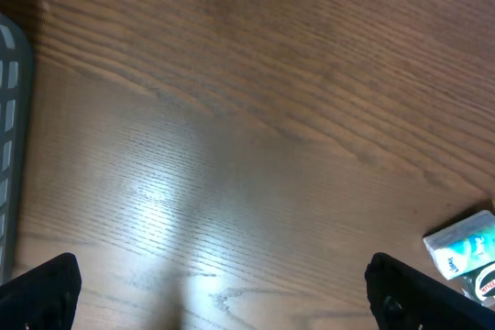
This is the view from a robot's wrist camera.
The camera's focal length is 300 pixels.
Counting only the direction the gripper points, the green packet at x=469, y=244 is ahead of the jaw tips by 18.3 centimeters.
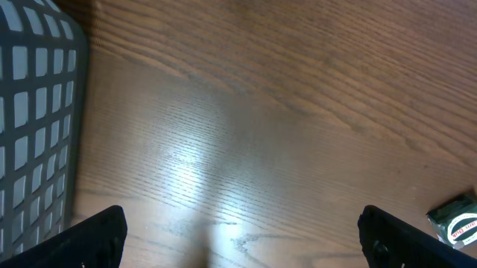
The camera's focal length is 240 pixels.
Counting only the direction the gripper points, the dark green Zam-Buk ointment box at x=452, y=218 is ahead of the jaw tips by 18.4 centimeters.
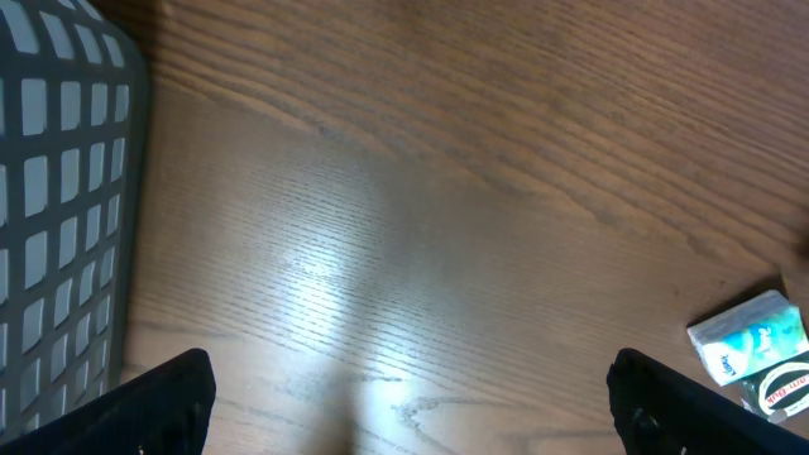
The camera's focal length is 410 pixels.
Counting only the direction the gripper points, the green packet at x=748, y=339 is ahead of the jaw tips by 18.3 centimeters.
